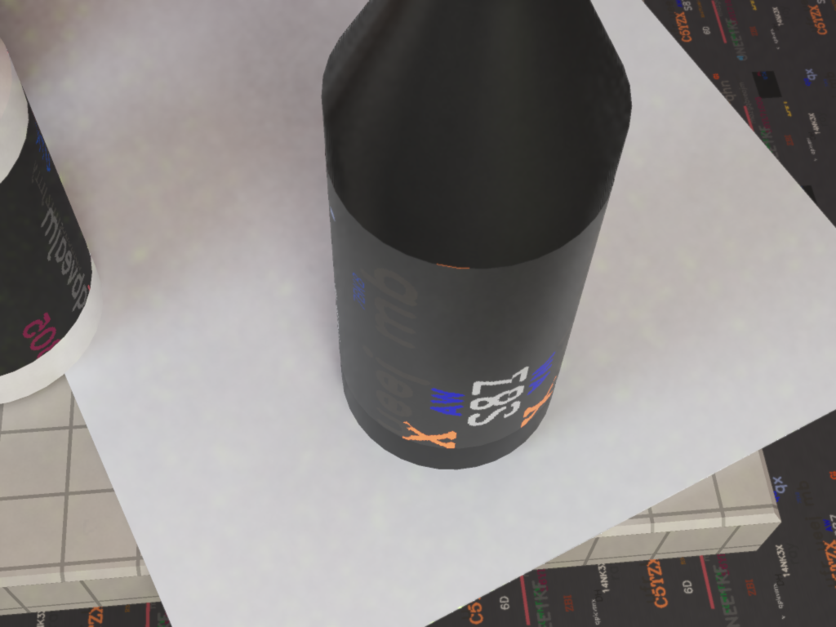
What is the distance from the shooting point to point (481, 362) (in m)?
0.263

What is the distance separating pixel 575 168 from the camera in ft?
0.700

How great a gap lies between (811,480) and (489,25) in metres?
0.993

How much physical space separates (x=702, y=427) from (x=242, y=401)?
13.2 cm

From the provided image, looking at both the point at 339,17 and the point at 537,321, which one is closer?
the point at 537,321

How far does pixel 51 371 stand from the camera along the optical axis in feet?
1.063

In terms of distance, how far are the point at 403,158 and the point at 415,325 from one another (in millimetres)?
52

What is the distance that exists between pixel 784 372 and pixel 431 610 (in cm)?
12.6

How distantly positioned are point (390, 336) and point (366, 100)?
0.222 feet

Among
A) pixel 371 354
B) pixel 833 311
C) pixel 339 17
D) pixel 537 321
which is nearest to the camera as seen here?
pixel 537 321

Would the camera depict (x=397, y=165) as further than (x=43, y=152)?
No

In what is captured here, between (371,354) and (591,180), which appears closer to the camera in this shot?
(591,180)

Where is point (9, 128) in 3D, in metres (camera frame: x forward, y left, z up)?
(0.259, 0.092, 0.042)

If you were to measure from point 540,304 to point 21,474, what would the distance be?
15.9 cm

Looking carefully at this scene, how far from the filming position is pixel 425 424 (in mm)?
294

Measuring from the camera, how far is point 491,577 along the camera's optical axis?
0.994ft

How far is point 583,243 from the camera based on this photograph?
0.239 metres

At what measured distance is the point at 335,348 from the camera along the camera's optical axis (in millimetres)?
336

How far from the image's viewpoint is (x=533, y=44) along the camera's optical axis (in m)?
0.196

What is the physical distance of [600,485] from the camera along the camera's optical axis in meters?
0.317

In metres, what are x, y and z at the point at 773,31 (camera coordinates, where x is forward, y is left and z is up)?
(1.385, -0.430, 0.341)

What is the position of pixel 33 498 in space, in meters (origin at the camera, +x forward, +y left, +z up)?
(0.312, 0.105, -0.050)

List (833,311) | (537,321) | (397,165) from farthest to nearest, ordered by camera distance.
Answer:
(833,311) > (537,321) > (397,165)
